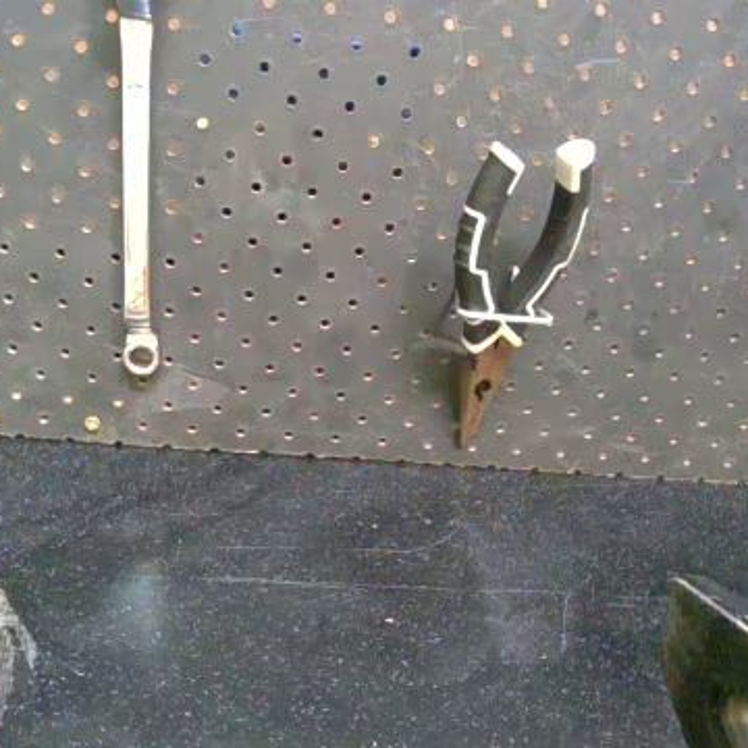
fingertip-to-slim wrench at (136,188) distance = 10.0 inches.
